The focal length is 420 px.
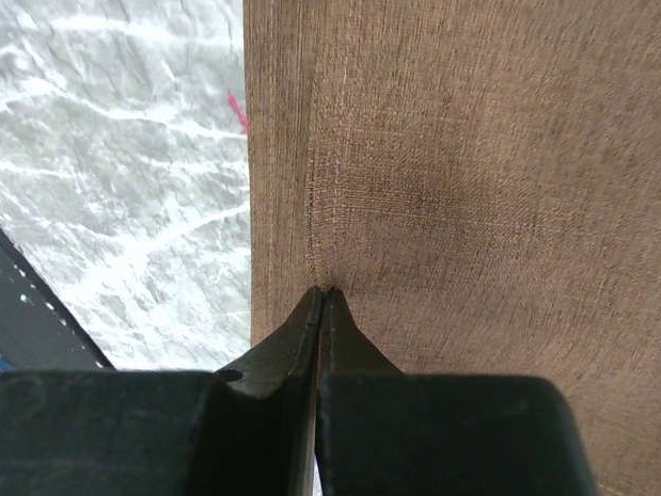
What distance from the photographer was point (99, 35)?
0.449 feet

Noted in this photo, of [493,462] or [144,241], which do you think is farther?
[144,241]

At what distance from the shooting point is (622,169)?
12.7cm

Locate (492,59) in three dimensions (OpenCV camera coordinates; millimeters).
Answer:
(46, -54, 117)

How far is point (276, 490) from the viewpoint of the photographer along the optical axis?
0.062m

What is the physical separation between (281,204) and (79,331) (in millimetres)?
141

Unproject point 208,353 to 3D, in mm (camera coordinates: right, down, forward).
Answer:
(-61, 53, 211)

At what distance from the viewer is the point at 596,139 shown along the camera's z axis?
0.406 feet

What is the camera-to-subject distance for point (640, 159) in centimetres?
12.5

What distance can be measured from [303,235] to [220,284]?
52 mm

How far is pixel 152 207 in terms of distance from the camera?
0.169 meters

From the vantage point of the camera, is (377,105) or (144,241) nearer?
(377,105)

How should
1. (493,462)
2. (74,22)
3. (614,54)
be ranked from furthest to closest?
(74,22) > (614,54) > (493,462)

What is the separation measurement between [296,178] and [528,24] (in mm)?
83

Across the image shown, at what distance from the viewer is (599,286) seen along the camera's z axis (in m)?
0.148

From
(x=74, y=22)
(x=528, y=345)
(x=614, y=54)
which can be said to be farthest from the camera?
(x=528, y=345)

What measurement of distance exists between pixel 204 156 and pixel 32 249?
4.07 inches

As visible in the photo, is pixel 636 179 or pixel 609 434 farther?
pixel 609 434

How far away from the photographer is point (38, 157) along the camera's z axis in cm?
16.6

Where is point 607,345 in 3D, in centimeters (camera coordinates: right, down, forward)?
(10.8, 3.8, 15.9)

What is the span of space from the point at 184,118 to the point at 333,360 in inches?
4.19

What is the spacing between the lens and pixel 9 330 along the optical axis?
8.74 inches

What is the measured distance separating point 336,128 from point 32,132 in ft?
0.388
